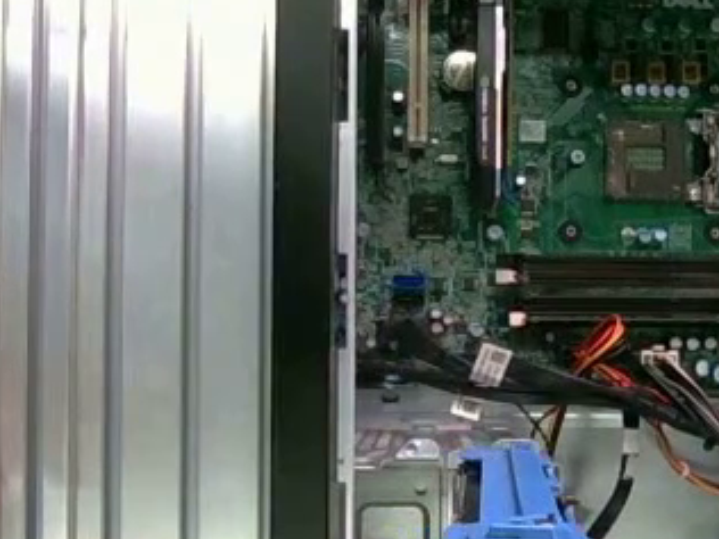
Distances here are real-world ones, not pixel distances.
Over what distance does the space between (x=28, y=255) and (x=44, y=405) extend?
0.254ft

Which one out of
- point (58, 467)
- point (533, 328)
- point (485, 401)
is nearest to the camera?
point (485, 401)

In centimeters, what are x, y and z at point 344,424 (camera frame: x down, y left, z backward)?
(5.2, 0.5, -30.3)

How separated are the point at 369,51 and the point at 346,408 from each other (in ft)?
0.726

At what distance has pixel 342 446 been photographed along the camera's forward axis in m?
0.302

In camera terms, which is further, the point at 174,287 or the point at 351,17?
the point at 174,287

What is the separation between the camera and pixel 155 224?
0.481 meters

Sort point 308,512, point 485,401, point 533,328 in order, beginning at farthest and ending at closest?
point 533,328 → point 485,401 → point 308,512

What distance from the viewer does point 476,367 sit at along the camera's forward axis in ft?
1.239

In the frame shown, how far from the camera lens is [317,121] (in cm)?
30.4

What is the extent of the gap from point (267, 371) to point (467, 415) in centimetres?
11.4

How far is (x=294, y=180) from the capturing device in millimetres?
302

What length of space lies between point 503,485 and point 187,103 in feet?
1.184

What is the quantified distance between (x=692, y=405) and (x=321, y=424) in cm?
18.4

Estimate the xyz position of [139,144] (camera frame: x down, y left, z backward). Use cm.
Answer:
(-6.4, 11.2, -48.5)

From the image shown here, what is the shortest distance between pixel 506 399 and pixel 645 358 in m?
0.082

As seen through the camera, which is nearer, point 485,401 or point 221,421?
point 485,401

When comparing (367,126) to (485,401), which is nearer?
(485,401)

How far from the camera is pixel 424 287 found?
450 millimetres

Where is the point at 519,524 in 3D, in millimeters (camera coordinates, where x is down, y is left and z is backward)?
(42, -26, -144)

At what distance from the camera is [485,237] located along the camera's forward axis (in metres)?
0.453

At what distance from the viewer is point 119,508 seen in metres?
0.471

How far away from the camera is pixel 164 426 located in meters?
0.471
